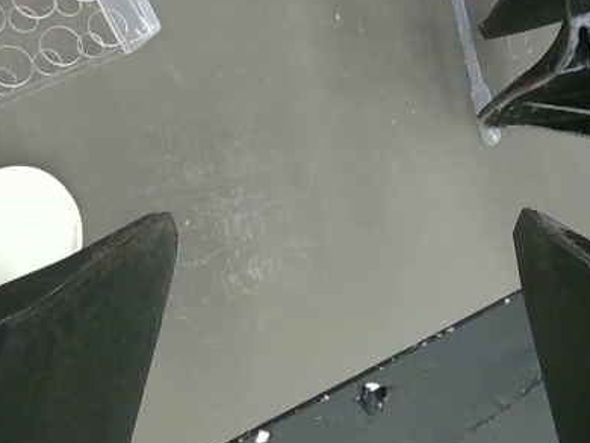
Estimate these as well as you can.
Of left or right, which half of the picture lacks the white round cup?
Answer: right
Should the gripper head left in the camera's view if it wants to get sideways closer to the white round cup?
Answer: yes
